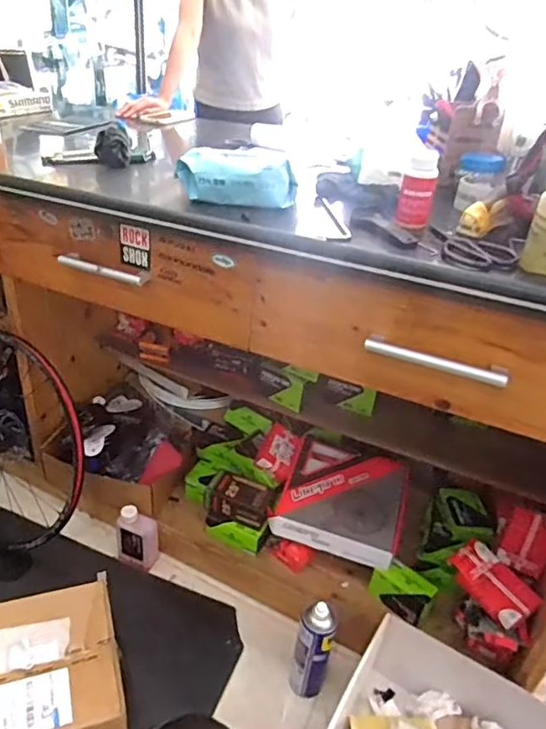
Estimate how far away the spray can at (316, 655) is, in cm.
101.7
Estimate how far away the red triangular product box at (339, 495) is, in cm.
120.7
